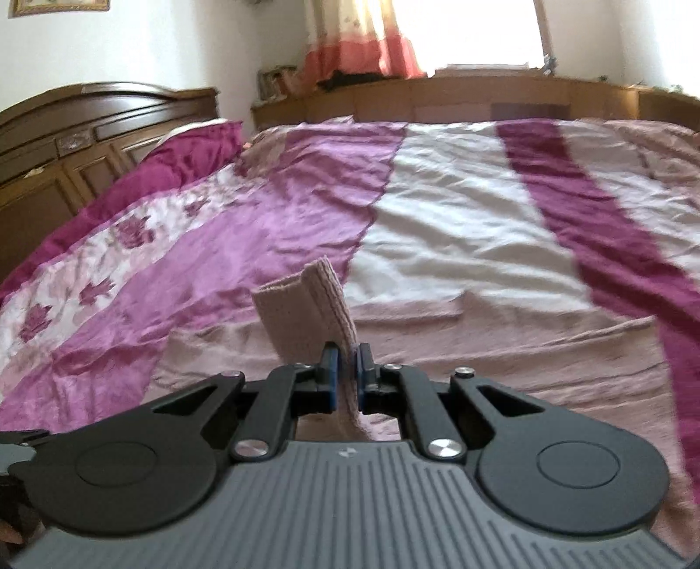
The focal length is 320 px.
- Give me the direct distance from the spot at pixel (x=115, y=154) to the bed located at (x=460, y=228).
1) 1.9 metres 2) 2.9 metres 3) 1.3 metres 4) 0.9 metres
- 3
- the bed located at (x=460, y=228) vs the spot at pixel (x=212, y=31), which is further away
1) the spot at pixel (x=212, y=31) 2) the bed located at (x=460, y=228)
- 1
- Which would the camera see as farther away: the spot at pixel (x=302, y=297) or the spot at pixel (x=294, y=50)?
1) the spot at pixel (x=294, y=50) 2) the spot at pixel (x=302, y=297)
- 1
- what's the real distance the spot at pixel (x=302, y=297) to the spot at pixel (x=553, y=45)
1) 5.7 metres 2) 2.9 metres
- 2
